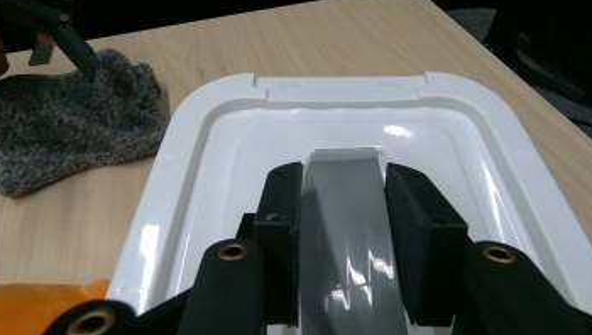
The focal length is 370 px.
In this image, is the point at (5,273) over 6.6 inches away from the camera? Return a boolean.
True
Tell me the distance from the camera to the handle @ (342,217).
3.4 inches.
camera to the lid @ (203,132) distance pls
6.9 inches.
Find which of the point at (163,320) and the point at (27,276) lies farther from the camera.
The point at (27,276).
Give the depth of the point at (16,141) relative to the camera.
12.6 inches.
